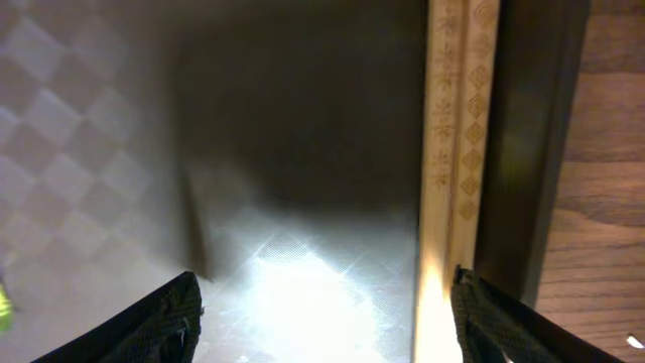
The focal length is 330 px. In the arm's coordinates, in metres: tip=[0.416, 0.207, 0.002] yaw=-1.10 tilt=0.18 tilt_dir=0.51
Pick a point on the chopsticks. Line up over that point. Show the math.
Chopsticks: at (450, 151)
Spot straight below the gripper: (319, 278)
Offset right in the picture ≈ 0.035 m
Offset up in the picture ≈ 0.043 m
Picture right, in the arm's axes = (cos(yaw), sin(yaw)) = (cos(-1.10), sin(-1.10)) = (0.454, -0.891)
Picture up, in the arm's axes = (-sin(yaw), cos(yaw)) = (0.891, 0.454)
Move = offset right * picture right + offset up * picture up = 0.035 * (0.454, -0.891) + 0.043 * (0.891, 0.454) = (0.054, -0.012) m
Target = tip + move = (0.416, 0.207) + (0.054, -0.012) = (0.470, 0.195) m
Length of the move = sqrt(0.054^2 + (-0.012)^2) = 0.055 m
Lined up before moving (within 0.02 m)? 0.055 >= 0.02, so no
